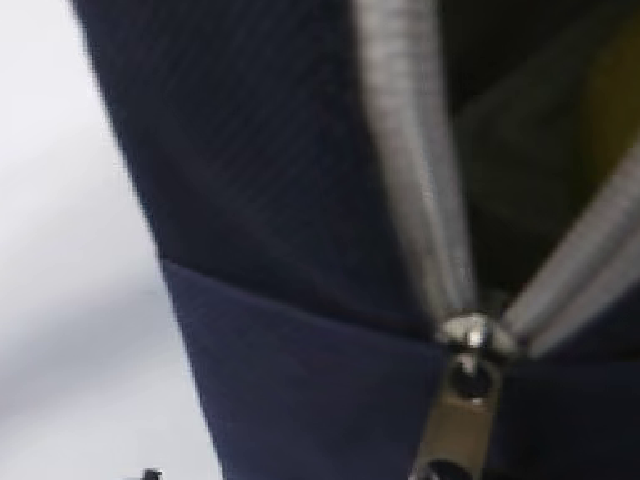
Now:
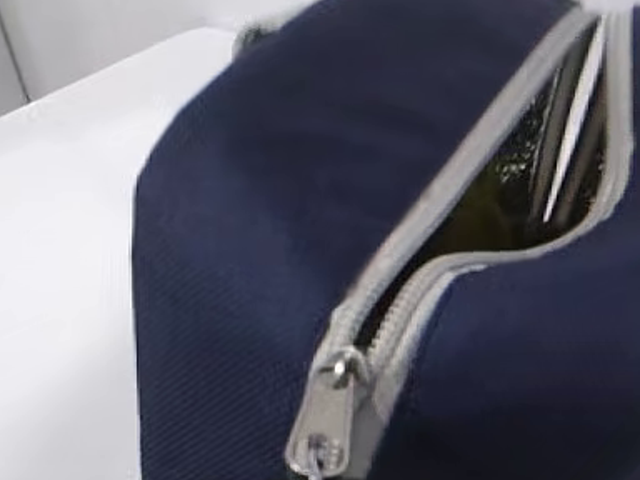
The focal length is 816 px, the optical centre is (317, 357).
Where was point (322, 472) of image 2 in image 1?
moved
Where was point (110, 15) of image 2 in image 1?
out of view
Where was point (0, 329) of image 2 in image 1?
hidden
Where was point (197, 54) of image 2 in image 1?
out of view
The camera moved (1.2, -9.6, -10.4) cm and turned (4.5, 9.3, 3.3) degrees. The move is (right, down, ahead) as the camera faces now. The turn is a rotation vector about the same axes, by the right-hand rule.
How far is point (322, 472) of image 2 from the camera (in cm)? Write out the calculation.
Same point in image 1: it moved, so can't triangulate
Depth: about 11.5 cm
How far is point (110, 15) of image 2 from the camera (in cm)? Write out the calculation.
Same point in image 1: out of view, so can't triangulate
Depth: about 93.3 cm
